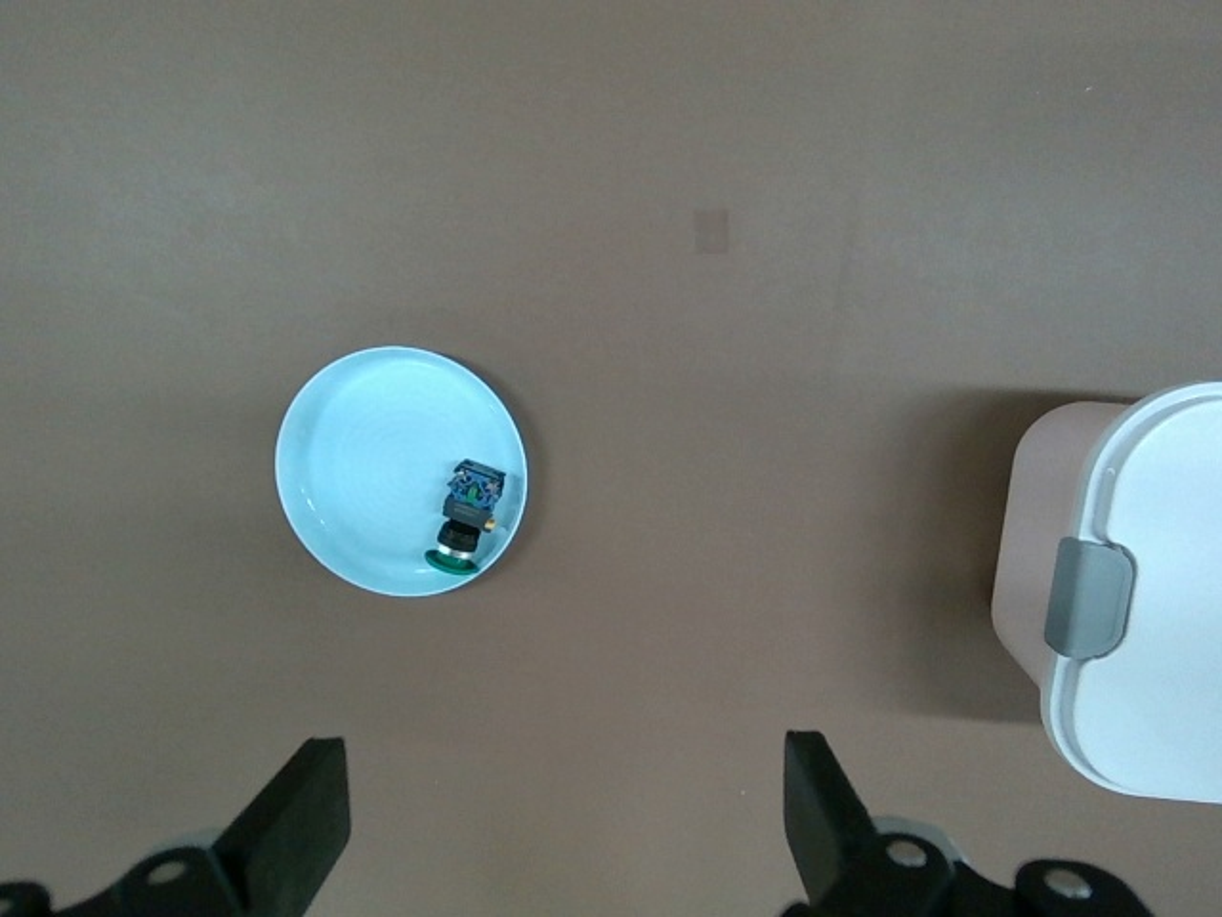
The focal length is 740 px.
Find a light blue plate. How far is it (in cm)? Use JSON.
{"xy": [375, 434], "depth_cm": 54.2}
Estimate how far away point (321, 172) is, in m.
0.51
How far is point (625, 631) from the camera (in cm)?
56.7
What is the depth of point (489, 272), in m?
0.52
